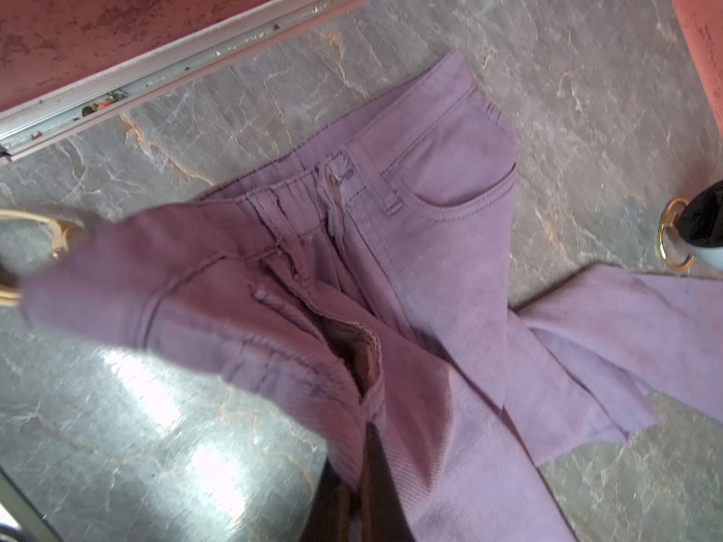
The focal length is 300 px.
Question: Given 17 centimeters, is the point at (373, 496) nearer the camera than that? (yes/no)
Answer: yes

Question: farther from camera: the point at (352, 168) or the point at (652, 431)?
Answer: point at (652, 431)

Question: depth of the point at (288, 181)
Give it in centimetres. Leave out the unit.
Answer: 20.5

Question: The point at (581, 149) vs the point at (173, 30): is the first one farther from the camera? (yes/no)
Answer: yes

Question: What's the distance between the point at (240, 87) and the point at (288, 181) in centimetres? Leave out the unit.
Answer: 6.8

